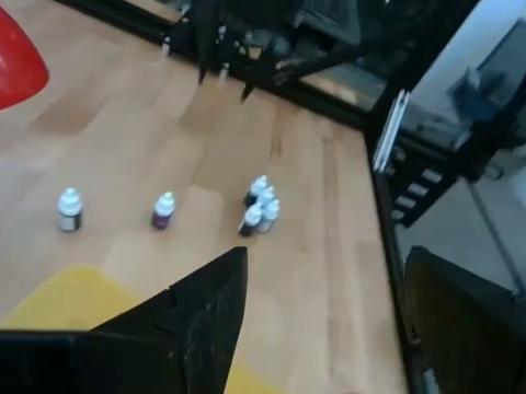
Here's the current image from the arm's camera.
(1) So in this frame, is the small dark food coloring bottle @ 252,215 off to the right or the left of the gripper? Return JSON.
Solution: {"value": "left"}
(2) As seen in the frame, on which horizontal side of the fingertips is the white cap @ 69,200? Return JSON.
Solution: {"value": "left"}
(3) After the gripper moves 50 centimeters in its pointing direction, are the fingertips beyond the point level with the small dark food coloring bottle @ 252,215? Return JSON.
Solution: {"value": true}
